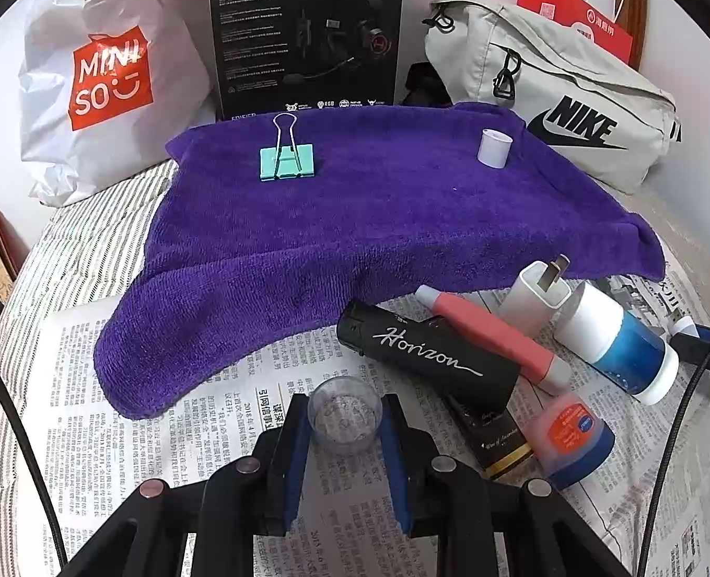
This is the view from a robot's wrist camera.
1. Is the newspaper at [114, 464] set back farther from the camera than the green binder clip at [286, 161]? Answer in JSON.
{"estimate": false}
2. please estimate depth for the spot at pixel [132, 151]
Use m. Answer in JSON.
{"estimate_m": 0.243}
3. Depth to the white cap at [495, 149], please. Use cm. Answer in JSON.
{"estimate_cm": 26.1}
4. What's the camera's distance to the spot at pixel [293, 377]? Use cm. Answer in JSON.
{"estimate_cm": 13.2}
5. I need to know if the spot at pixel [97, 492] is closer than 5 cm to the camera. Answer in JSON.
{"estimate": false}
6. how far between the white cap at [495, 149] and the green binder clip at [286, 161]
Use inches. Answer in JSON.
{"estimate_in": 7.4}
